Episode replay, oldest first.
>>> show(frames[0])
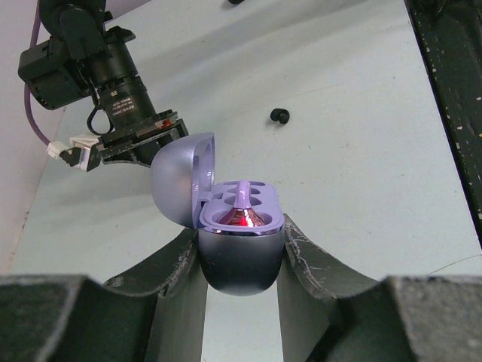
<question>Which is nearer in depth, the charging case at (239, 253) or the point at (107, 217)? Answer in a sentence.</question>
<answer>Between the charging case at (239, 253) and the point at (107, 217), the lens is nearest to the charging case at (239, 253).</answer>
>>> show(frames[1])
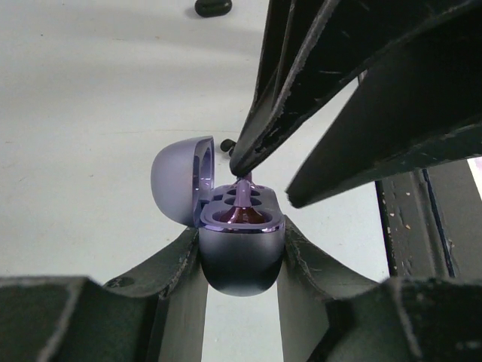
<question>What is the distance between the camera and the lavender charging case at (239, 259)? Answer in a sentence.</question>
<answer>The range from the camera to the lavender charging case at (239, 259) is 96mm.</answer>
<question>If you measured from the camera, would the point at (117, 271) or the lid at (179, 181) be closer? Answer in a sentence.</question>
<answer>From the camera's viewpoint, the closer of the point at (117, 271) and the lid at (179, 181) is the lid at (179, 181).</answer>
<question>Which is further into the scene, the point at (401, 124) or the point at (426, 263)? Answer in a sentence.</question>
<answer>Of the point at (401, 124) and the point at (426, 263), the one sitting further away is the point at (426, 263).</answer>
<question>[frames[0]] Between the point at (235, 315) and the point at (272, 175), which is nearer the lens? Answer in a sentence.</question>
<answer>Of the point at (272, 175) and the point at (235, 315), the lower depth value goes to the point at (235, 315).</answer>
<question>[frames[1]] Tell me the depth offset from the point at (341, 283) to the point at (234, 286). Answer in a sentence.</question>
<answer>Subtracting the depth of the point at (341, 283) from that of the point at (234, 286) gives 29mm.</answer>
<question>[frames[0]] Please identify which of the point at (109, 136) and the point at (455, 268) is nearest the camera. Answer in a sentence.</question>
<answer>Depth-wise, of the point at (109, 136) and the point at (455, 268), the nearer is the point at (455, 268).</answer>
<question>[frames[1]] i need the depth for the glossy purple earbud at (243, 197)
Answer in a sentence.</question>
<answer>The depth at the glossy purple earbud at (243, 197) is 105mm.</answer>
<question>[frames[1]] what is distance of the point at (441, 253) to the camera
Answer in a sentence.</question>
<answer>The camera sees the point at (441, 253) at a depth of 341mm.</answer>
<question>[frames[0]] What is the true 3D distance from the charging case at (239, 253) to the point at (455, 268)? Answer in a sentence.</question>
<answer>distance from the charging case at (239, 253) to the point at (455, 268) is roughly 270mm</answer>
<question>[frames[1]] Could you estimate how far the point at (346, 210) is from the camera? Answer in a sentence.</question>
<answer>As far as I can tell, the point at (346, 210) is 373mm from the camera.</answer>
